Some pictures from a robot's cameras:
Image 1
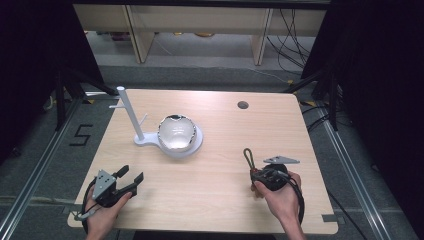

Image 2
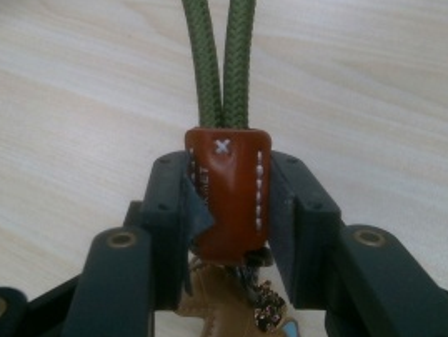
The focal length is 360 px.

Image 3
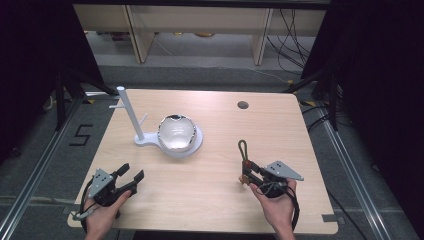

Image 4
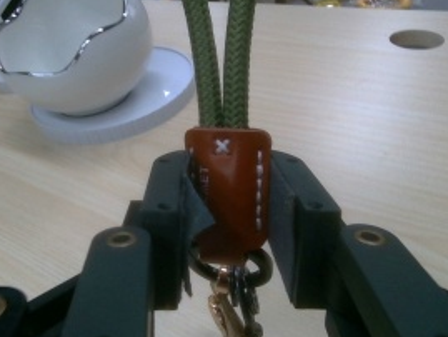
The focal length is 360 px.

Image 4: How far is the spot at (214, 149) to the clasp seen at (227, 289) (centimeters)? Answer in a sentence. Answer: A straight line from the spot at (214, 149) to the clasp seen at (227, 289) would be 3.6 cm long.
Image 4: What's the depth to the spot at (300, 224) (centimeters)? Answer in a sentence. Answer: The picture puts the spot at (300, 224) at a depth of 7.6 cm.
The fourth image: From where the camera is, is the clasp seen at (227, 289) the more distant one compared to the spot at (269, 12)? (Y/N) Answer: N.
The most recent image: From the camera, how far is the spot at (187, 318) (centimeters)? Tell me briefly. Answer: The spot at (187, 318) is at a depth of 18.6 cm.
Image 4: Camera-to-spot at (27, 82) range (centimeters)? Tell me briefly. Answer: The scene depth at the spot at (27, 82) is 26.3 cm.
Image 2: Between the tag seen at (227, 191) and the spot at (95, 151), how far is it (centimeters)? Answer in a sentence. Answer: The direct distance between the spot at (95, 151) and the tag seen at (227, 191) works out to 11.7 cm.
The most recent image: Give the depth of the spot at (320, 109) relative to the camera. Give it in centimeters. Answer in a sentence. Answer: The camera is separated from the spot at (320, 109) by 30.8 cm.
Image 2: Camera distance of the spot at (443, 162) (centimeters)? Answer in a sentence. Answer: The estimated depth of the spot at (443, 162) from the camera is 17.0 cm.
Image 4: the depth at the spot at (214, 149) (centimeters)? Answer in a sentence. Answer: Along the camera's viewing axis, the spot at (214, 149) is 9.1 cm out.
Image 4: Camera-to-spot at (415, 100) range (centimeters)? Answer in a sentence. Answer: Seen from the camera, the spot at (415, 100) lies at a depth of 30.3 cm.
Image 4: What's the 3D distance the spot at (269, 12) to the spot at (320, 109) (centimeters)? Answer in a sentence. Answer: distance from the spot at (269, 12) to the spot at (320, 109) is roughly 23.8 cm
